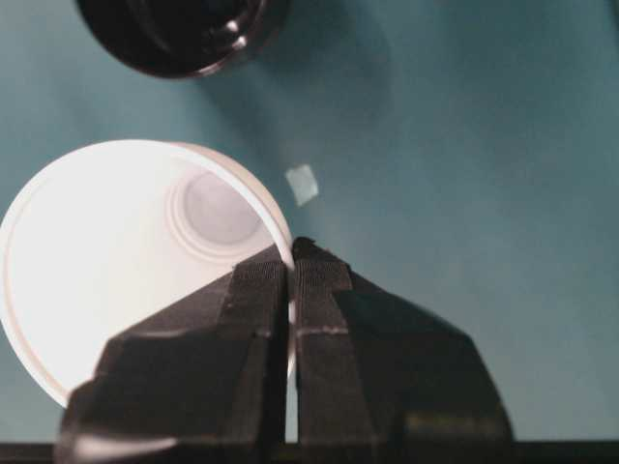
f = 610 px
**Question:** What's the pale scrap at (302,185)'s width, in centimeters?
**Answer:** Roughly 1.3 centimeters.

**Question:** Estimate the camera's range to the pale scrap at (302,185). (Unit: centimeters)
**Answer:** Depth: 29.6 centimeters.

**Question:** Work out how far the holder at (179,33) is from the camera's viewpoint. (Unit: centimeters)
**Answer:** The holder at (179,33) sits about 26.6 centimeters away.

